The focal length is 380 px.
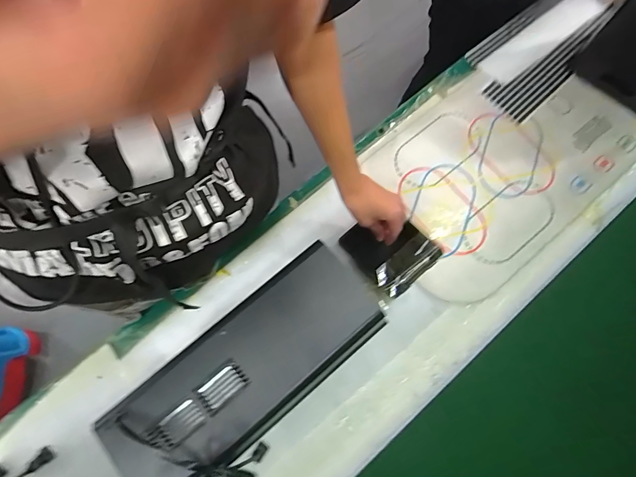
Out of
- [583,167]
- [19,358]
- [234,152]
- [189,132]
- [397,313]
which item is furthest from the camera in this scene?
[19,358]

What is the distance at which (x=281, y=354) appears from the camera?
0.475m

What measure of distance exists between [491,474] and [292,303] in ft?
1.098

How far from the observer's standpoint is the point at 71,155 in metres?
0.234

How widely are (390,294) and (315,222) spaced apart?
188mm

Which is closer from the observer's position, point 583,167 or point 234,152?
point 234,152

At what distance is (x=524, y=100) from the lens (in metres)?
0.880

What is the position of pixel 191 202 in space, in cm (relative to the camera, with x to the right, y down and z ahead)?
(-12.8, -3.6, 38.3)

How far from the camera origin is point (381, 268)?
0.620 metres

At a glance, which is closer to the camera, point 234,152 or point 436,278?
point 234,152

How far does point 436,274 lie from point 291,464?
39.2cm

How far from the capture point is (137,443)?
421 millimetres

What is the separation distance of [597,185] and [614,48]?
1.013 feet

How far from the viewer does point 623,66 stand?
2.469 feet

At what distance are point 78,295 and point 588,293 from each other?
139.2 cm

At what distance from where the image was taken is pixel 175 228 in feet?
1.235

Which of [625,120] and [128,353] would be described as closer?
[128,353]

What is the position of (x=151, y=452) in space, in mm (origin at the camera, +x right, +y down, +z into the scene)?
(-184, 236, 419)

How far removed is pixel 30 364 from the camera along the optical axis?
131.8 centimetres

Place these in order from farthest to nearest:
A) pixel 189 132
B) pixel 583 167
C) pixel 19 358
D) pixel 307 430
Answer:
pixel 19 358 > pixel 583 167 > pixel 307 430 > pixel 189 132

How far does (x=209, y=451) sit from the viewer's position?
0.427 m

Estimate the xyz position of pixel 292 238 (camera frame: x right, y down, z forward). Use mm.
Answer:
(-48, 1, 701)

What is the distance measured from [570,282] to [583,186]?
2.330 ft
